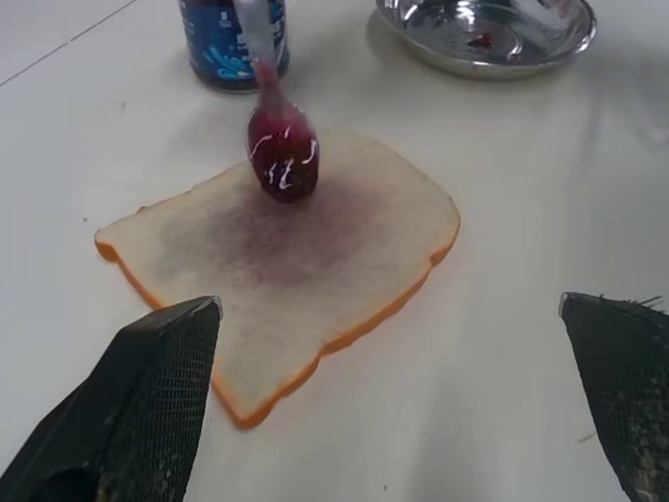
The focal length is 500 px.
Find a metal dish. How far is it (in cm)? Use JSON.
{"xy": [489, 13], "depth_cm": 33.8}
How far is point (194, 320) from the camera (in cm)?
8.8
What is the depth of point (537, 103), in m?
0.286
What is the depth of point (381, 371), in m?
0.181
